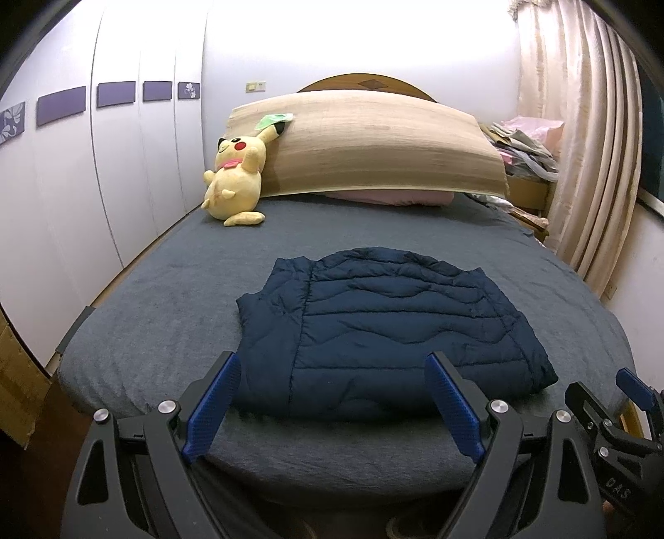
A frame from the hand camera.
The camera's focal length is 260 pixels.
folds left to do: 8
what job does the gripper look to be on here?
It looks like it's folding or handling the navy quilted item on the bed.
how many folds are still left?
There are 8 folds left to do.
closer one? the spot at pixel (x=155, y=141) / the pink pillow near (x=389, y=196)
The pink pillow near (x=389, y=196) is nearer.
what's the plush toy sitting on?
The plush toy is sitting on the bed, leaning against the tan mat.
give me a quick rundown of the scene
It's a bedroom with a grey-covered bed, white closet doors on the left and beige curtains on the right. A folded navy quilted item lies in the middle of the bed, with a yellow plush toy and a tan mat toward the headboard. Dark gripper jaws with blue pads reach in from the bottom.
